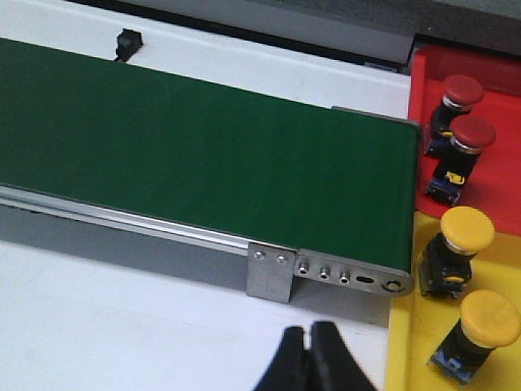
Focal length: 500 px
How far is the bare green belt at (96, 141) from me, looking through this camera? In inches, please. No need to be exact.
15 inches

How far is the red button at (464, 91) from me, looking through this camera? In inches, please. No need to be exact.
17 inches

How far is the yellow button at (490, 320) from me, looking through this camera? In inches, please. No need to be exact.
12 inches

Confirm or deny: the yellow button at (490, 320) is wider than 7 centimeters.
no

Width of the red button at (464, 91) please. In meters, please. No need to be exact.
0.03 meters

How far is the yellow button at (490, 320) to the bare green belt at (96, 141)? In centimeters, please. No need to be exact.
30 centimeters

